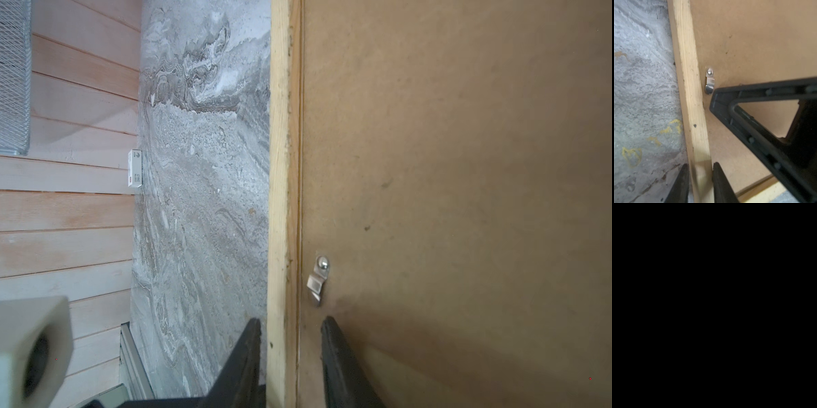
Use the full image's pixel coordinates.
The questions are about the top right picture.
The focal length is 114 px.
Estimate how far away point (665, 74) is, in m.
0.102
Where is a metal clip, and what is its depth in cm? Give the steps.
Location: (709, 82)
Opposite edges: (709, 94), (711, 68)
Size in the image = √((711 − 709)² + (94 − 68)²) = 26 px
True size ≈ 2.3 cm
Depth = focal length × true size / size in the image = 114 × 2.3 / 26 = 10.1 cm
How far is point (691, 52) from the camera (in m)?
0.090
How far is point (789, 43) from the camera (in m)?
0.151
